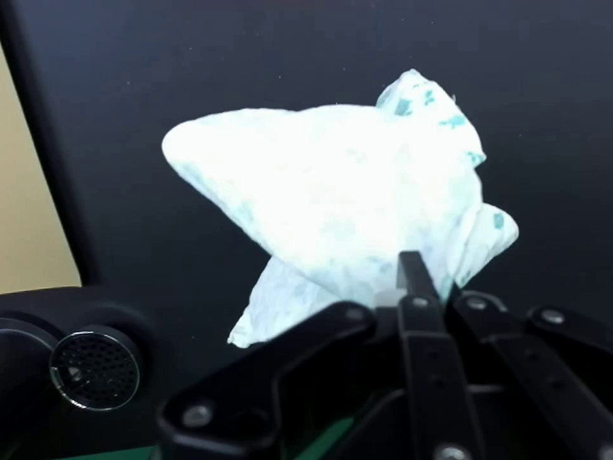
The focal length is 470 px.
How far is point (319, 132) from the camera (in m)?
0.186
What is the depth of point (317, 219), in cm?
17.7
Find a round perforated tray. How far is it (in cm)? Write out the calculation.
Position in the image: (96, 368)
Edge pixels: (49, 364), (141, 371)
Apparent span = sqrt((141 - 49)**2 + (371 - 364)**2) = 92 px
Actual span ~ 9.5 cm
Distance = focal length * actual span / apparent span = 470 * 9.5 / 92 = 48.5 cm
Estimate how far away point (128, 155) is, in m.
0.437
